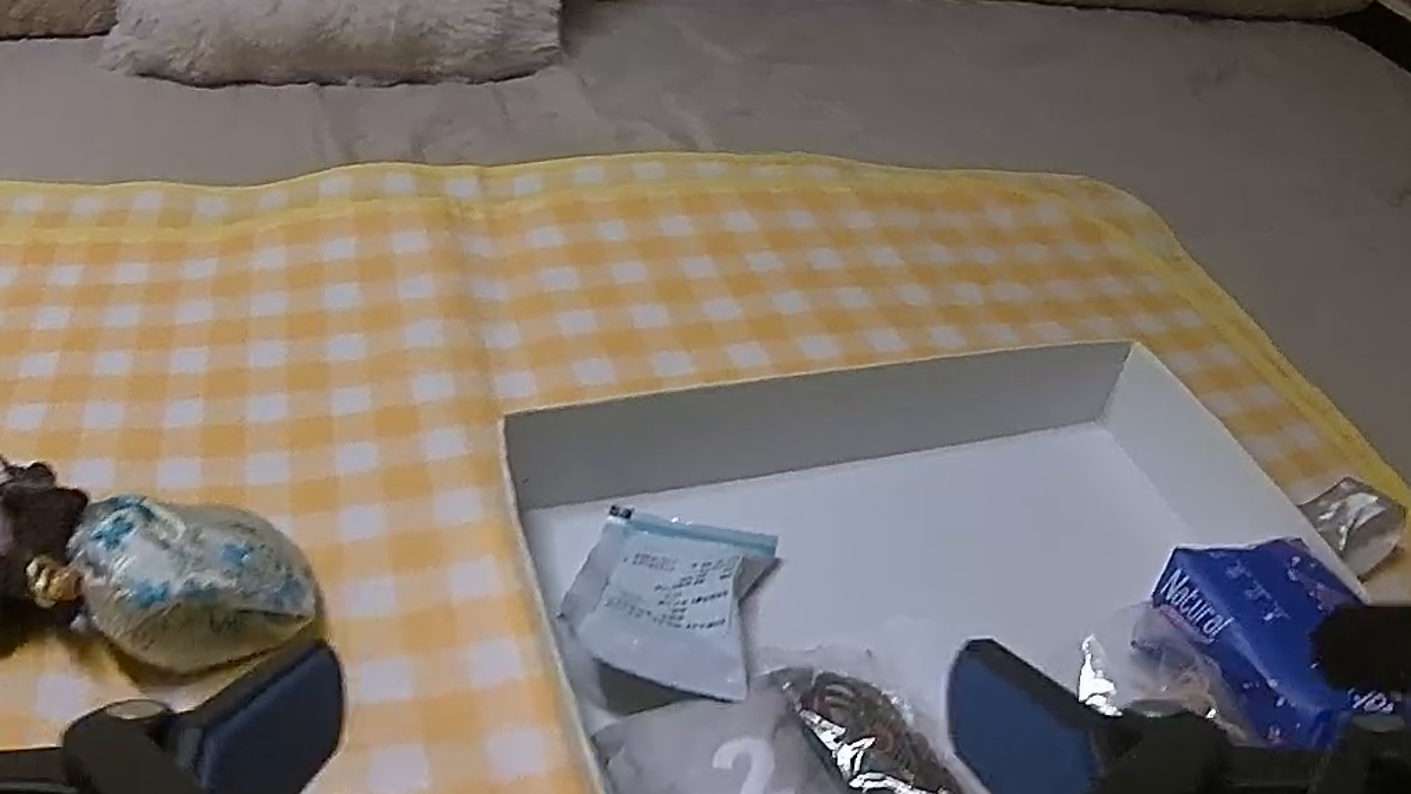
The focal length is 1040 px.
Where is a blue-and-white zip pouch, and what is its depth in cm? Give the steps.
Location: (669, 599)
Endpoints: (572, 581), (743, 620)
Size in pixels = √((743 − 572)² + (620 − 581)²) = 175 px
Real size ≈ 6.3 cm
Depth = focal length × real size / size in pixels = 1040 × 6.3 / 175 = 37.4 cm
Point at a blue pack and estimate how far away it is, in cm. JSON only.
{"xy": [1257, 620], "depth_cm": 31.4}
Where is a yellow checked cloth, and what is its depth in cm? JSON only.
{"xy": [164, 342], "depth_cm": 47.0}
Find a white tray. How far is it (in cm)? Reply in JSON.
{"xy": [925, 398], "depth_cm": 44.8}
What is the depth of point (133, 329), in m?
0.474
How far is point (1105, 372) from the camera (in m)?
0.476
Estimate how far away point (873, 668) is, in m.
0.362
